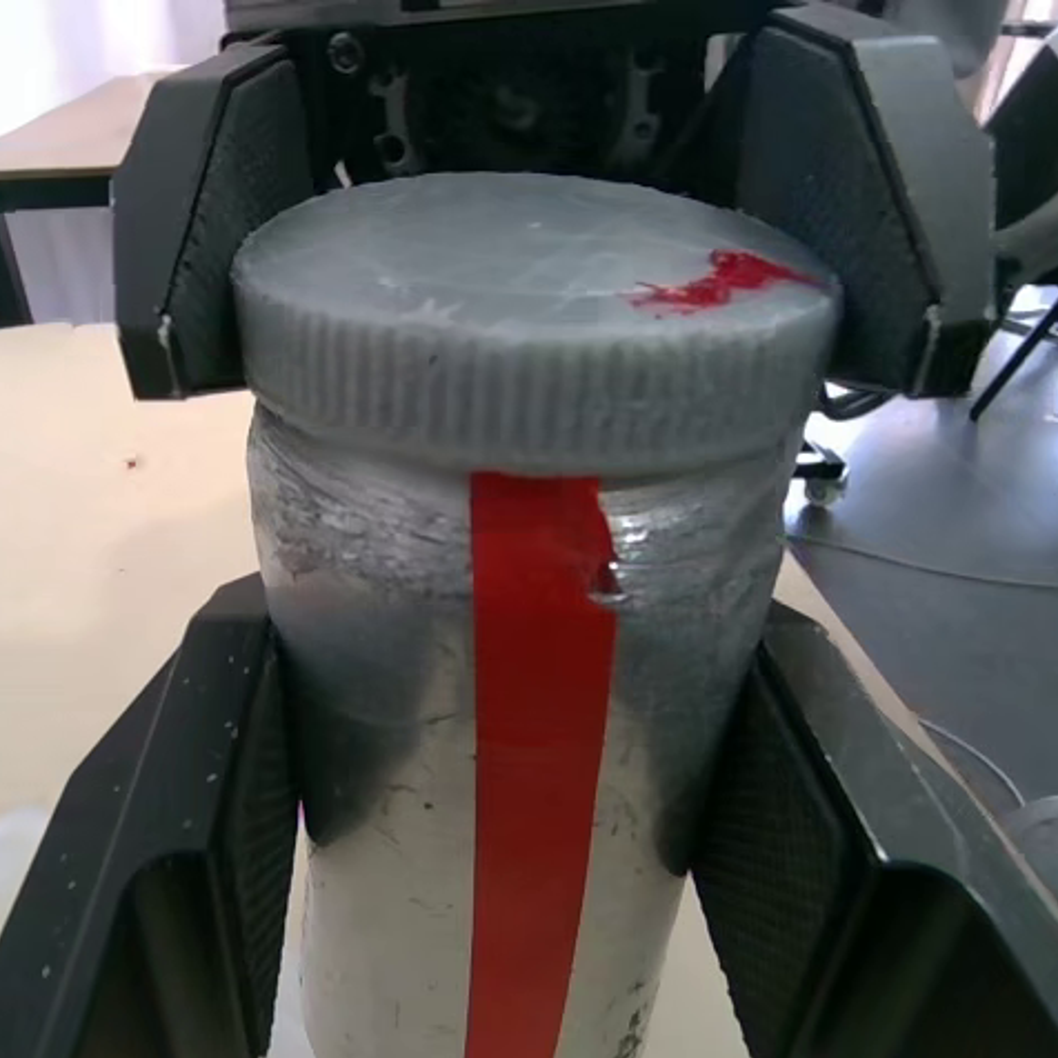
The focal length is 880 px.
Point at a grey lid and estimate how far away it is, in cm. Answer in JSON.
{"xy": [525, 323], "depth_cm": 5.6}
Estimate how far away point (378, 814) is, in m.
0.07
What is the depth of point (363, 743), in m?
0.07
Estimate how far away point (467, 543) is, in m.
0.06
